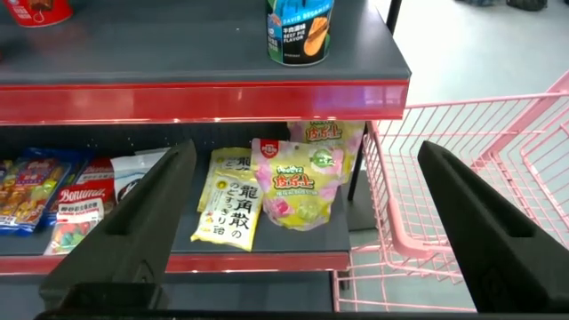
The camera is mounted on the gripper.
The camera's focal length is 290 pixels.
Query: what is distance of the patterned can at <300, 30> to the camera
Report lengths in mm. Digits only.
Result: 277
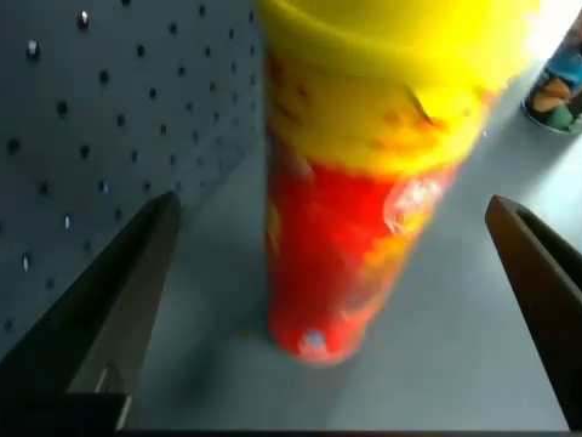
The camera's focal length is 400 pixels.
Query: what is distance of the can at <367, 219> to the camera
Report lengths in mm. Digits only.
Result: 118
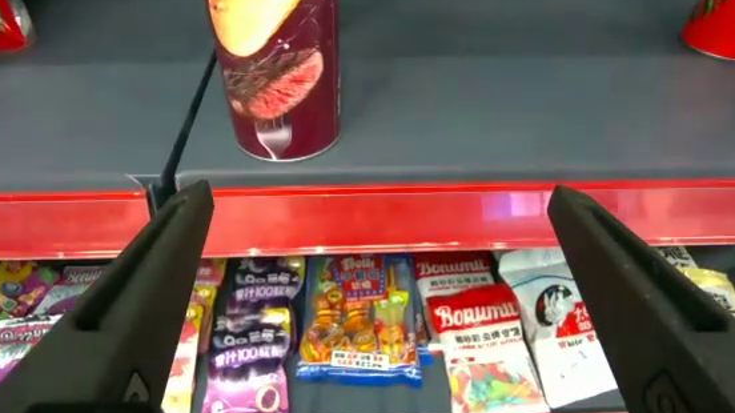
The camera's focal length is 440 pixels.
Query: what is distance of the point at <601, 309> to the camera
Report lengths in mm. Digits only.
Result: 103
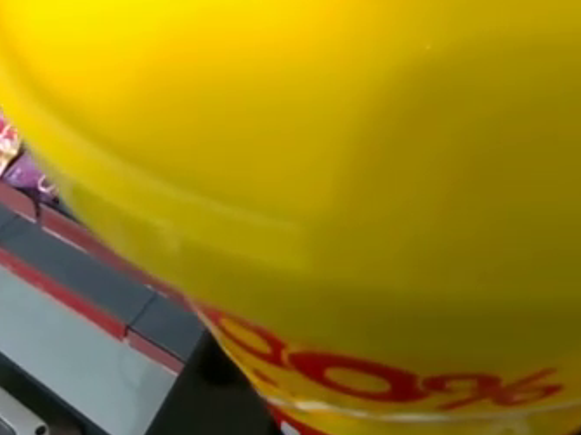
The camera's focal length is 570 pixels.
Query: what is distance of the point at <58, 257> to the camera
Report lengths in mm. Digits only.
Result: 1391
